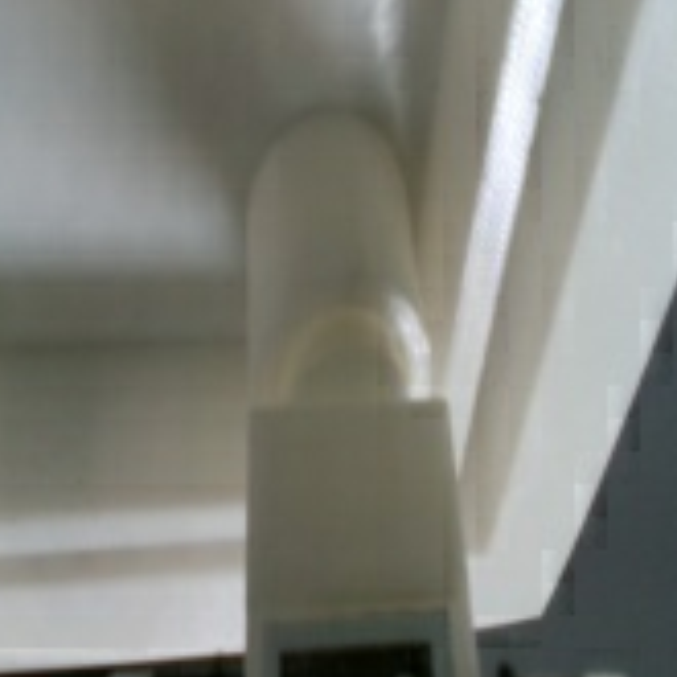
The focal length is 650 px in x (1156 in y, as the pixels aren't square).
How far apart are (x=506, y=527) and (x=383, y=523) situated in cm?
6.9

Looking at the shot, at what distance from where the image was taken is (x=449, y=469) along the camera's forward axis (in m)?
0.083

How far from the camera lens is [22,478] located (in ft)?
0.409

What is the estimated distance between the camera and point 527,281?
0.376 ft

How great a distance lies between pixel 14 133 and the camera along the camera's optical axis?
4.64 inches

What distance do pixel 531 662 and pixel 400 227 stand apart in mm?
149

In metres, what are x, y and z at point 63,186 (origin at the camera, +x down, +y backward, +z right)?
(-0.016, -0.124, -0.053)

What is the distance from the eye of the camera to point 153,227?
0.425 ft

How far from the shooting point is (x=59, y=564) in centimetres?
12.8

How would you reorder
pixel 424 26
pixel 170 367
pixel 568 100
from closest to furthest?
pixel 568 100, pixel 424 26, pixel 170 367

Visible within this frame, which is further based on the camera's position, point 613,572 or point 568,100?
point 613,572

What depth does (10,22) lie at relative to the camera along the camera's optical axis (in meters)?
0.109

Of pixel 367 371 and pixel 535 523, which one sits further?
pixel 535 523

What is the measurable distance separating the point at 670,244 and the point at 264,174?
70mm

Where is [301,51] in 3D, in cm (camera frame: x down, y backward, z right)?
(-2.9, -11.7, -0.7)

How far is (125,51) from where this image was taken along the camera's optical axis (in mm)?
114

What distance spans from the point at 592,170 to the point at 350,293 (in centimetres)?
3.8

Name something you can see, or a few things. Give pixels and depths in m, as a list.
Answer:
- leg [350, 502]: 0.080 m
